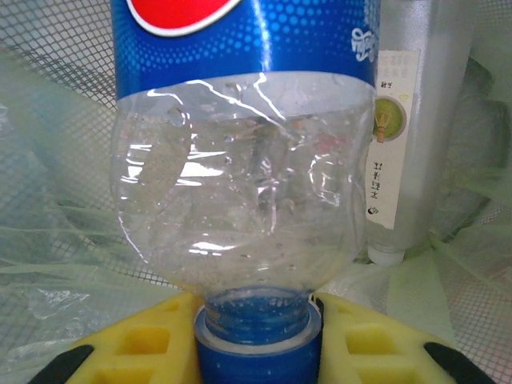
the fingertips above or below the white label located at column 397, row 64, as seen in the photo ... below
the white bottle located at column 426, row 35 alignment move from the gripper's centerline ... 3.6 inches right, 2.9 inches up
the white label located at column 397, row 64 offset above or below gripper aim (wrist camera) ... 2.3 inches up
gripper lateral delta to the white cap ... 4.6 inches right
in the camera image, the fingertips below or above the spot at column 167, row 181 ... below
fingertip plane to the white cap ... 6.6 inches
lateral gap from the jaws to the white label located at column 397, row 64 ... 3.2 inches right
